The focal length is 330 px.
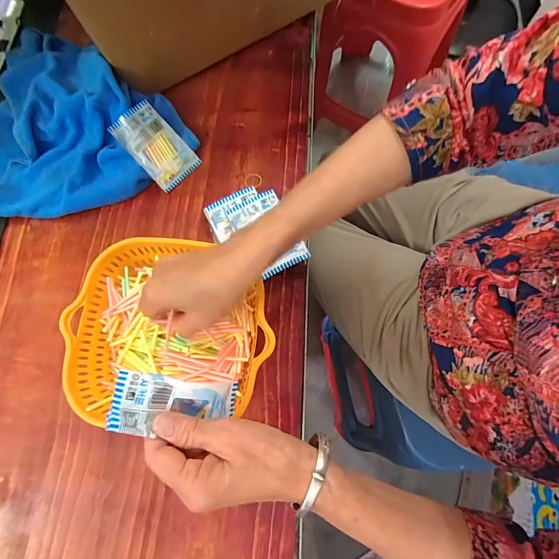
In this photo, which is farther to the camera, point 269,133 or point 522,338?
point 269,133

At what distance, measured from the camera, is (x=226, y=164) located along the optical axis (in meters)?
0.47

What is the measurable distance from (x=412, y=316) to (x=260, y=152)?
0.980 ft

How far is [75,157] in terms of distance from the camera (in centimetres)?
45.3

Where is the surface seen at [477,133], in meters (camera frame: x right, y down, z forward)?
(0.153, -0.113, 0.258)

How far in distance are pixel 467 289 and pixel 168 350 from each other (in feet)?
1.09

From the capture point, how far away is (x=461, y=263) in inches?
14.94

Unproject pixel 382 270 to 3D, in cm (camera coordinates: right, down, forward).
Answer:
(14.3, -1.2, 46.3)

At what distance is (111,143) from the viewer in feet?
1.47

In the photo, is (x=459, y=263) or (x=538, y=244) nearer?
(x=538, y=244)

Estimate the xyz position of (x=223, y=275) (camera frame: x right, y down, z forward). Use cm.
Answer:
(-4.5, -0.3, 26.7)

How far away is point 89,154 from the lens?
0.45m

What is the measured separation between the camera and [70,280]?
436 mm

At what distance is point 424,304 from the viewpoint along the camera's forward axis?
0.41m

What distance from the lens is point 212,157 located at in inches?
18.53

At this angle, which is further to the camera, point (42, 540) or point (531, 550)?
point (42, 540)

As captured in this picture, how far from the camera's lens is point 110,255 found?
36.4 centimetres

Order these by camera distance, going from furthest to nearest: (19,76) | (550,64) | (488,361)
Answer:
(19,76) → (488,361) → (550,64)

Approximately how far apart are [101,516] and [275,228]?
0.37 m

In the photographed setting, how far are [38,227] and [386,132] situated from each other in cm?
45.8

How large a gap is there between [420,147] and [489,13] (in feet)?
4.62

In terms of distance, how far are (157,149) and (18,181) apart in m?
0.20

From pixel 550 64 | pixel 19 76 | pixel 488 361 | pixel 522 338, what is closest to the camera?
pixel 550 64
